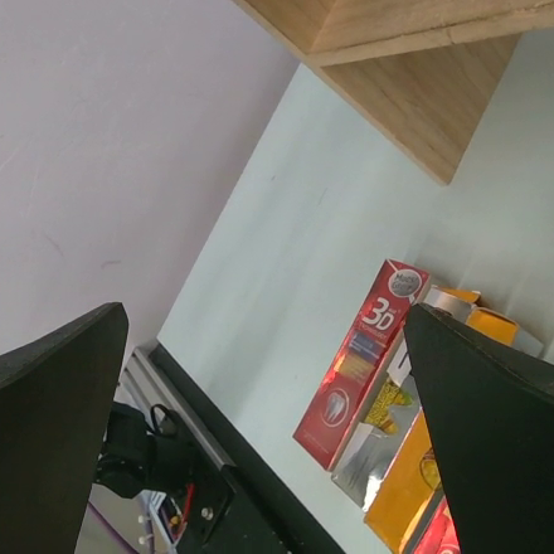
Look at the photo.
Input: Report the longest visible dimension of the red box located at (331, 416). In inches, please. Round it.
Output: It's 8 in long.
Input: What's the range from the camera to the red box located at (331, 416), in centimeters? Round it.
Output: It's roughly 45 cm from the lens.
